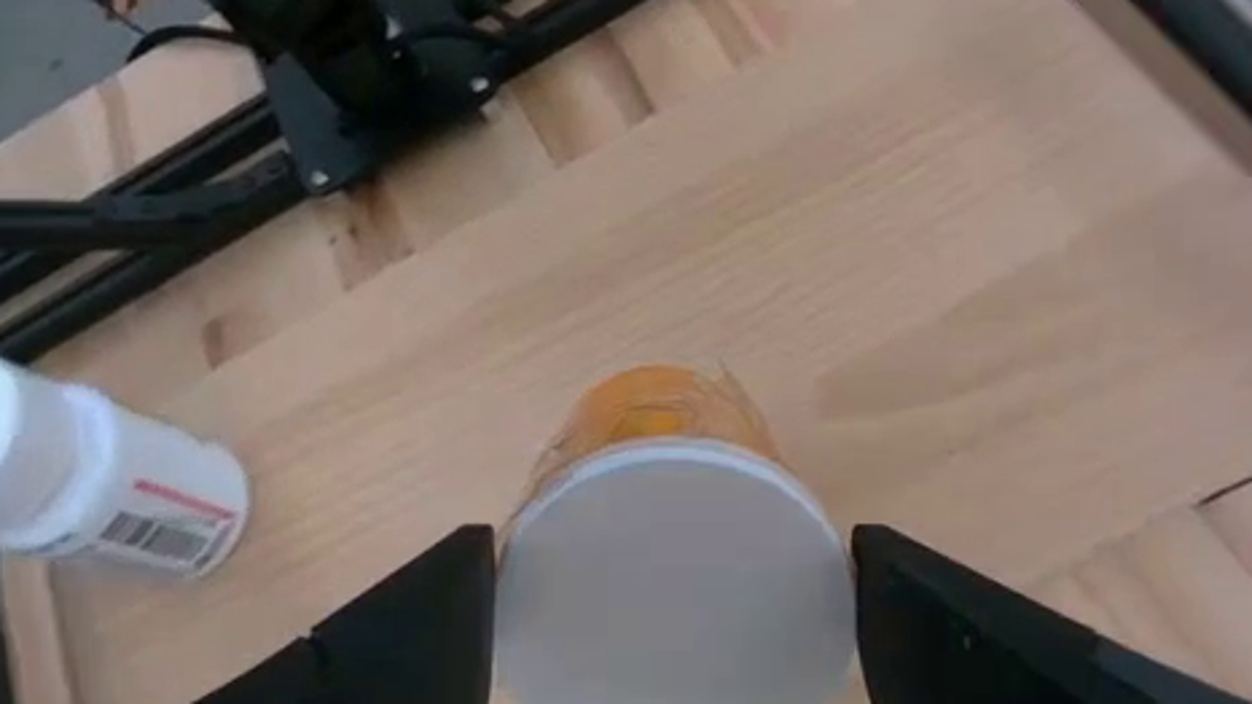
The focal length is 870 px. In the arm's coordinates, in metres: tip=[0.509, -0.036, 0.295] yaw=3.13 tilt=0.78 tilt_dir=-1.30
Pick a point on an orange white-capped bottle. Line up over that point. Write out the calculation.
Orange white-capped bottle: pixel (673, 603)
Spot straight below the gripper: (684, 558)
Gap right in the picture: about -0.002 m
Gap up in the picture: about -0.005 m
Picture right, in the arm's axes = (cos(yaw), sin(yaw)) = (cos(3.13), sin(3.13)) = (-1.000, 0.012)
Picture up, in the arm's axes = (-sin(yaw), cos(yaw)) = (-0.012, -1.000)
Move = gap right * picture right + gap up * picture up = -0.002 * (-1.000, 0.012) + (-0.005) * (-0.012, -1.000) = (0.002, 0.005) m
New position = tip + move = (0.509, -0.036) + (0.002, 0.005) = (0.511, -0.031) m
Distance to move = sqrt(0.002^2 + 0.005^2) = 0.005 m
Already lined up (within 0.02 m)? 0.005 < 0.02, so yes
